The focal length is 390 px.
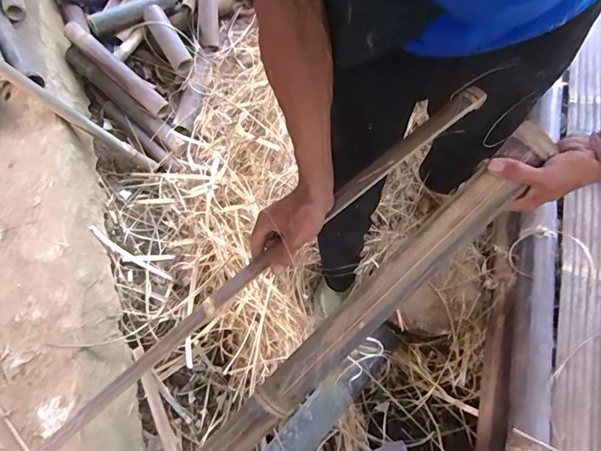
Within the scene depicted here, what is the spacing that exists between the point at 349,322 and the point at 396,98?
378mm

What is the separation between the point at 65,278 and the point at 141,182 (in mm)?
440

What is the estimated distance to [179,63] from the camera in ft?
4.88

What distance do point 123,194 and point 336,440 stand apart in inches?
40.70

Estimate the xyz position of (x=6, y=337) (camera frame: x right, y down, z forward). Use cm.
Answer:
(-77.3, 29.4, 97.7)

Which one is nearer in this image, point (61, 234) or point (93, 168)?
point (61, 234)

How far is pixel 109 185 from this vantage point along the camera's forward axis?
138.2 centimetres

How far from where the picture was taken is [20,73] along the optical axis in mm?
1262

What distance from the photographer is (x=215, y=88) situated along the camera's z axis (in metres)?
1.47

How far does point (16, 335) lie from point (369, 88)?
1053 mm

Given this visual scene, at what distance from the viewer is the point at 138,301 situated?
1193mm

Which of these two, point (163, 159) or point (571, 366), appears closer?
point (571, 366)

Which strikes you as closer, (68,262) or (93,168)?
(68,262)

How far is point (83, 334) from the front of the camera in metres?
1.00

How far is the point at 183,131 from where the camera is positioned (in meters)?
1.43

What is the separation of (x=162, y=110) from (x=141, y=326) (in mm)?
789

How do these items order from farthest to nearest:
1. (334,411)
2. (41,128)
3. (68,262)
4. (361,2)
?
(41,128)
(68,262)
(334,411)
(361,2)

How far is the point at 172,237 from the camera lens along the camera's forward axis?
1284 millimetres

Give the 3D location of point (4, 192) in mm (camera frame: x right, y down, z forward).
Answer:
(-910, -101, 1127)

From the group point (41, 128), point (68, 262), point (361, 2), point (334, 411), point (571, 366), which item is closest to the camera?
point (361, 2)

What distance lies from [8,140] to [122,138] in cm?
37.0

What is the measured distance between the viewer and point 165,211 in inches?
51.47

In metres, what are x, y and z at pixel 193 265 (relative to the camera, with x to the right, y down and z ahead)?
(-0.325, 0.121, 1.166)
